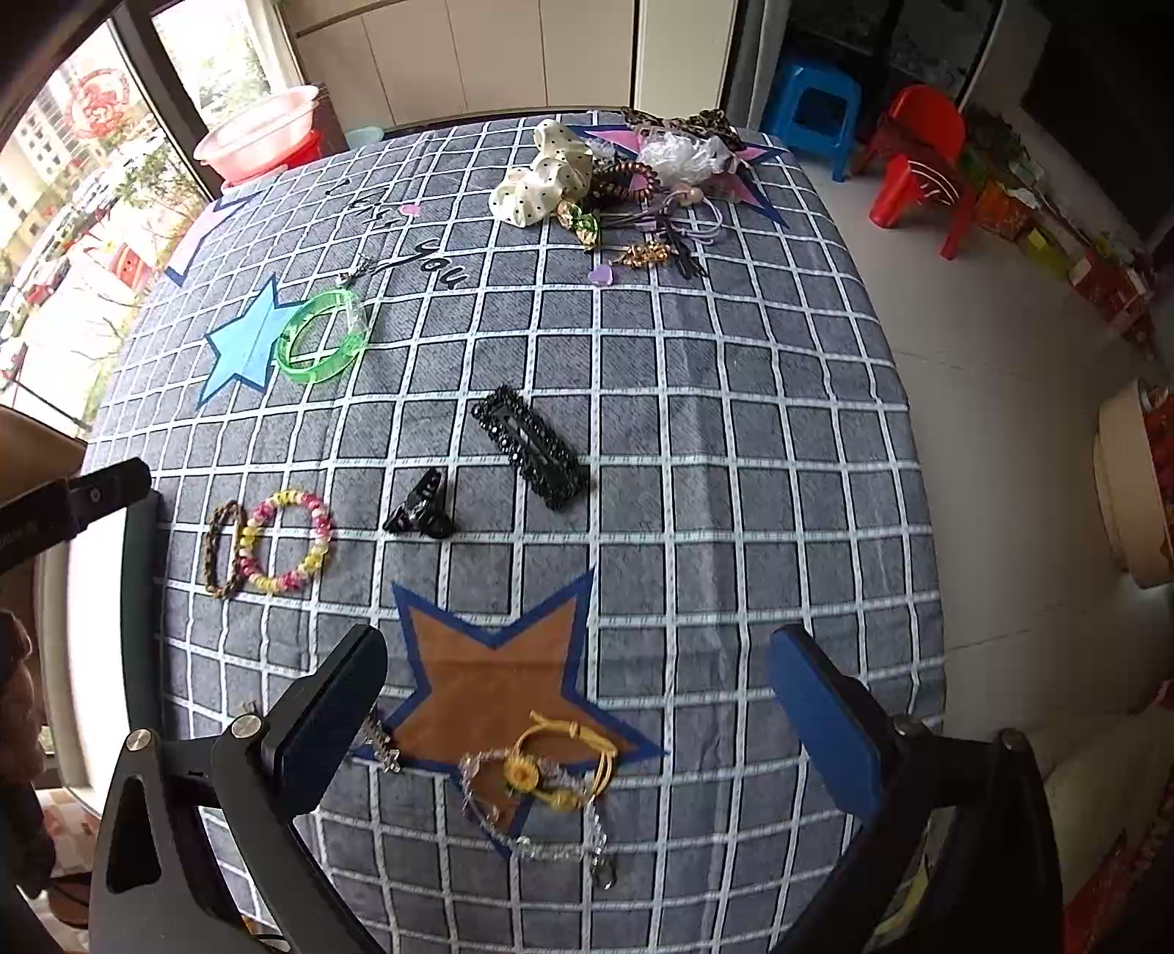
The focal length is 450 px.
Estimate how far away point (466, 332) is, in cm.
27.3
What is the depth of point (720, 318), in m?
0.28
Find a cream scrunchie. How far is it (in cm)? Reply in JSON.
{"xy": [544, 180], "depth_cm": 26.6}
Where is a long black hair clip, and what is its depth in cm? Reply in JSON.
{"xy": [530, 446], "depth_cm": 24.7}
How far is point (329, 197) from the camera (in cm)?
33.8
